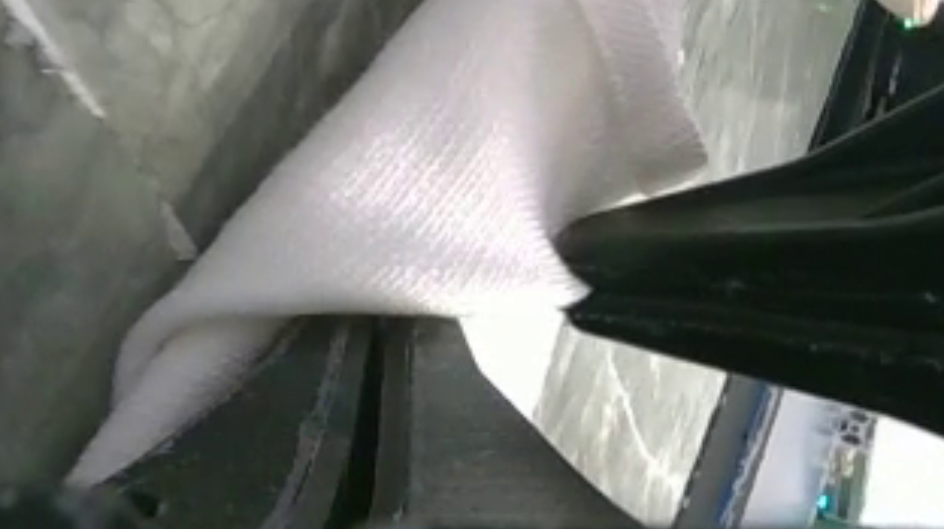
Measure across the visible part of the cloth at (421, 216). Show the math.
True span ≈ 3.0 cm
Edge pixels: (318, 126), (525, 307)
Apparent span = √((525 − 318)² + (307 − 126)²) = 275 px
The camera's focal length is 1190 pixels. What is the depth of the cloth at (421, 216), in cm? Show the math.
Distance = focal length × true span ÷ apparent span = 1190 × 3.0 ÷ 275 = 13.0 cm
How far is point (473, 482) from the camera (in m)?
0.082
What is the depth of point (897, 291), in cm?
10.9
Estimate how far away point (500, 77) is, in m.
0.132
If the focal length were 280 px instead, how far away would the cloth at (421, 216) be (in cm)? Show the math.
Distance = focal length × true span ÷ apparent span = 280 × 3.0 ÷ 275 = 3.1 cm
